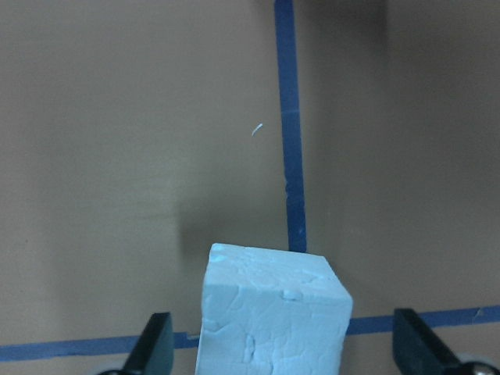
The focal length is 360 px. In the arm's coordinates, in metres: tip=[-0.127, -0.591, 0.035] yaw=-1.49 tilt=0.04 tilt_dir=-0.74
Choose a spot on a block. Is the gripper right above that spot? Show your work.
Block: at (276, 306)
Going straight down, the gripper lands at: (280, 318)
Gap right in the image ~ -0.003 m
Gap up in the image ~ 0.013 m
Image right, in the arm's axes = (cos(yaw), sin(yaw)) = (cos(-1.49), sin(-1.49)) = (0.081, -0.997)
Image up, in the arm's axes = (-sin(yaw), cos(yaw)) = (0.997, 0.081)
Move = gap right * image right + gap up * image up = -0.003 * (0.081, -0.997) + 0.013 * (0.997, 0.081) = (0.013, 0.004) m
New position = tip + move = (-0.127, -0.591) + (0.013, 0.004) = (-0.114, -0.587) m
Distance to move = sqrt(0.013**2 + 0.004**2) = 0.014 m
Lined up (within 0.02 m)? 0.014 < 0.02, so yes
